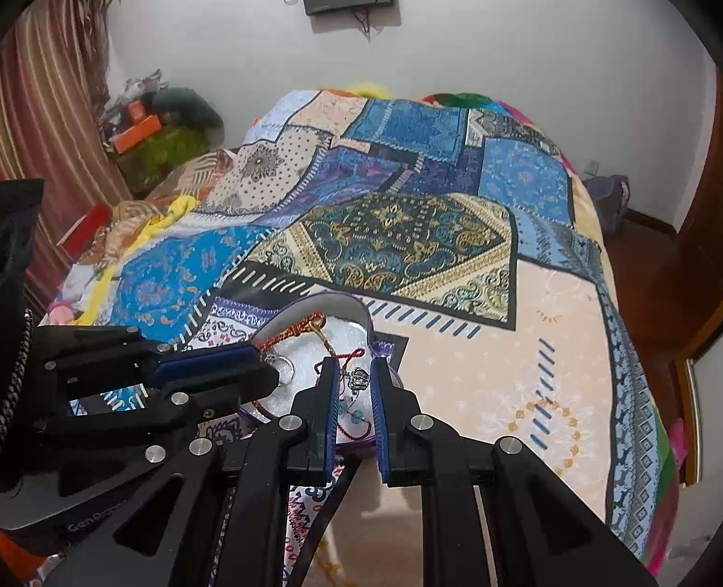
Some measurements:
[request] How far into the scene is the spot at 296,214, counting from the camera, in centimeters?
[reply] 35.3 cm
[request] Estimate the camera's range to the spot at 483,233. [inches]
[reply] 9.6 in
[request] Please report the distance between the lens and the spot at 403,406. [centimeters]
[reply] 8.9 cm
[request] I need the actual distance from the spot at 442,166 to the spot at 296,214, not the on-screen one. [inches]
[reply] 12.2 in
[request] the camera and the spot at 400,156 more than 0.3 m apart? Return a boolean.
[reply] true
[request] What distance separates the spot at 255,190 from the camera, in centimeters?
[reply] 50.7 cm
